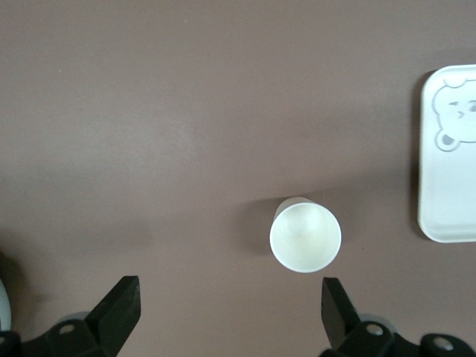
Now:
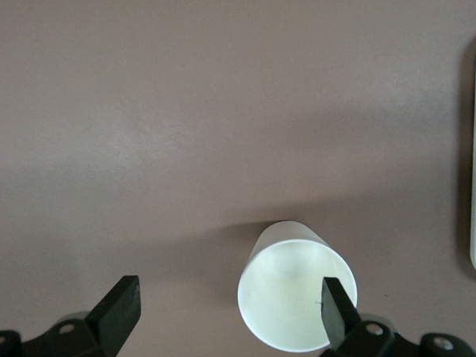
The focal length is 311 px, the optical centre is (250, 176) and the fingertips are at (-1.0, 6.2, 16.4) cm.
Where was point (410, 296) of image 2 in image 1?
[378, 249]
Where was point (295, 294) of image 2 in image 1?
[303, 245]
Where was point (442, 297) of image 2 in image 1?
[399, 249]
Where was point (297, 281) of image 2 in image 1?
[303, 237]
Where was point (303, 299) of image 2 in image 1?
[308, 247]
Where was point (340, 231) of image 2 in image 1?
[332, 203]
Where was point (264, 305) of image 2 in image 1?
[284, 249]
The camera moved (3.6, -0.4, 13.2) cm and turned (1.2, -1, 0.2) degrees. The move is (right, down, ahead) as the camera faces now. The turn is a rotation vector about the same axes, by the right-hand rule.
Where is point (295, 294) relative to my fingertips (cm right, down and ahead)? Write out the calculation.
Match in image 1: (303, 245)
Lens distortion: small
With the camera's turn undone = (303, 245) rotated by (-1.2, 1, -0.2) degrees = (309, 252)
Disparity in y = 252 - 294 = -42 px
Pixels from centre = 252 - 176 = 76 px
Depth = (focal length × move down - pixels from centre × move ahead) / disparity = (311 × (-0.4) - 76 × 13.2) / (-42) = (-124.4 - 1003.2) / (-42) = -1127.6 / (-42) = 26.8 cm
Right of the camera ≈ 4.0 cm
Down from the camera ≈ 10.2 cm
From the fingertips = (right, down, depth) - fingertips = (4.0, 10.2, 26.8) - (-1.0, 6.2, 16.4) = (5.0, 4.0, 10.4) cm
Would closing now pinch that exact spot? no
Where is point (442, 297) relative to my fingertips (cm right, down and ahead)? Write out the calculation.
Match in image 1: (399, 249)
Lens distortion: small
With the camera's turn undone = (399, 249) rotated by (-1.2, 1, -0.2) degrees = (407, 256)
Disparity in y = 256 - 297 = -41 px
Pixels from centre = 256 - 176 = 80 px
Depth = (focal length × move down - pixels from centre × move ahead) / disparity = (311 × (-0.4) - 80 × 13.2) / (-41) = (-124.4 - 1056) / (-41) = -1180.4 / (-41) = 28.8 cm
Right of the camera ≈ 18.0 cm
Down from the camera ≈ 11.3 cm
From the fingertips = (right, down, depth) - fingertips = (18.0, 11.3, 28.8) - (-1.0, 6.2, 16.4) = (19.0, 5.1, 12.4) cm
Would closing now pinch that exact spot? no
